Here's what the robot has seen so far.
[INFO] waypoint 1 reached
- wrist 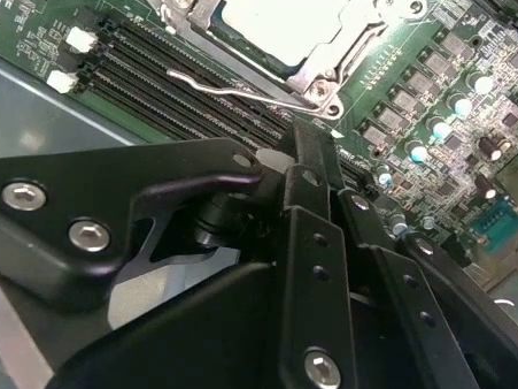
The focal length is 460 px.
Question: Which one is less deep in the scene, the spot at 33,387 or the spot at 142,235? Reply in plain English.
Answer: The spot at 33,387.

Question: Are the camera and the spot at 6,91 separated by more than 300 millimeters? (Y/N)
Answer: N

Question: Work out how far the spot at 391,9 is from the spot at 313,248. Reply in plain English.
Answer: Straight line: 136 millimeters.

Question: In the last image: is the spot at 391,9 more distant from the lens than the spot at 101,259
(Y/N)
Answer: Y

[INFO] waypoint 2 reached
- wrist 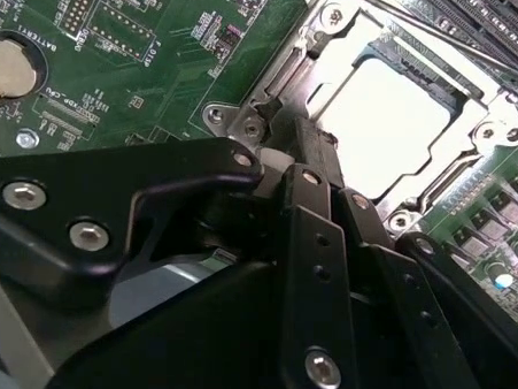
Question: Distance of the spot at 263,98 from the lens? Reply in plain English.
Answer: Close to 153 millimeters.

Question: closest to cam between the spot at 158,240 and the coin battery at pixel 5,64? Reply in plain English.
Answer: Looks like the spot at 158,240.

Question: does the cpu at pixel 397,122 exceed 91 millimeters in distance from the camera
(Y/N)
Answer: Y

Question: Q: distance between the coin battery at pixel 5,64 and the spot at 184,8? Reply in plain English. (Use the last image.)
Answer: Around 62 millimeters.

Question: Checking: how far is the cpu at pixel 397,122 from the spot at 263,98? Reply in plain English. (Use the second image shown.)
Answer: It comes to 47 millimeters.

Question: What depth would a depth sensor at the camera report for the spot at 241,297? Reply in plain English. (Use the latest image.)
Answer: The spot at 241,297 sits about 80 millimeters away.

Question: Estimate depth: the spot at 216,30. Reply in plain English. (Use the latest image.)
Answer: Its depth is about 148 millimeters.

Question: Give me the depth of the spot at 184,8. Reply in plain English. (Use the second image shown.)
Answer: The depth is 144 millimeters.

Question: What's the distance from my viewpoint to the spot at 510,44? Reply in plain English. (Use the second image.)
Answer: 145 millimeters from the camera.

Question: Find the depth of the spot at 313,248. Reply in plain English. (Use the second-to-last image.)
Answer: About 89 millimeters.

